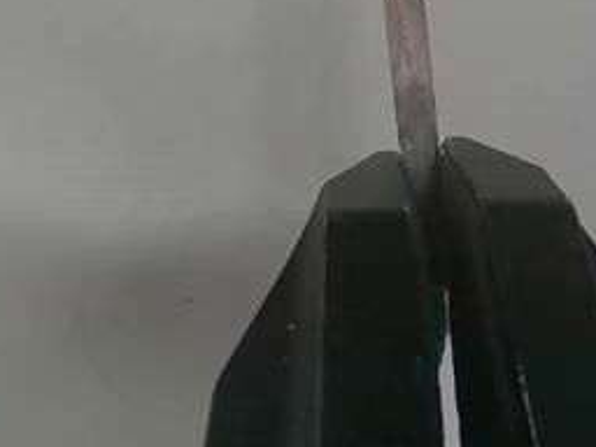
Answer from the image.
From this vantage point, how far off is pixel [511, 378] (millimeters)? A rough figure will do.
65
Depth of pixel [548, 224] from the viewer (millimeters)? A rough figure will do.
74
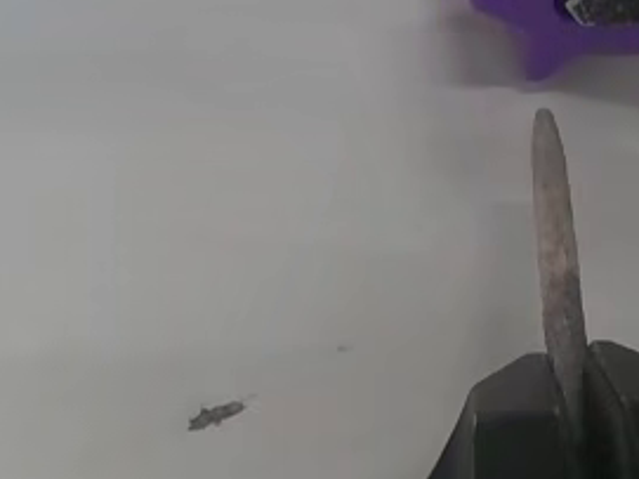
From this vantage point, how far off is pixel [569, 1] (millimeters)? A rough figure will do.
133
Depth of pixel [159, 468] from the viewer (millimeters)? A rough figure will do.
118
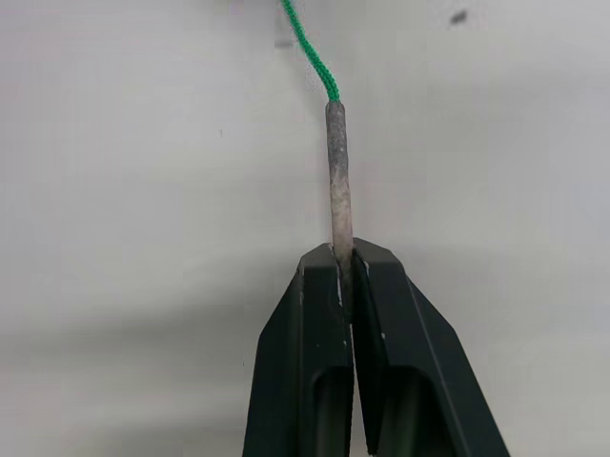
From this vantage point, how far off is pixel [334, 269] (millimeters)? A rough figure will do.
78
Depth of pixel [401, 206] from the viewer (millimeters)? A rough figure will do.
103
